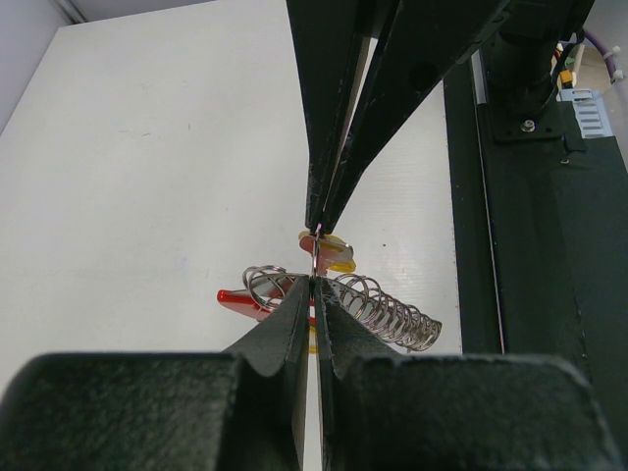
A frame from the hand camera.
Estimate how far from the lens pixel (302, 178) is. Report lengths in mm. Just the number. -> 465
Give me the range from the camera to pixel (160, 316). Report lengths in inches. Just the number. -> 16.7
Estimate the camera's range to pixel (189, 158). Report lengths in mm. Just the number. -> 518
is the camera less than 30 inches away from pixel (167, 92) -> yes
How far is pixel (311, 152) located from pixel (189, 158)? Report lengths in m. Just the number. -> 0.428
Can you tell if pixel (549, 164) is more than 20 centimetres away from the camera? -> yes
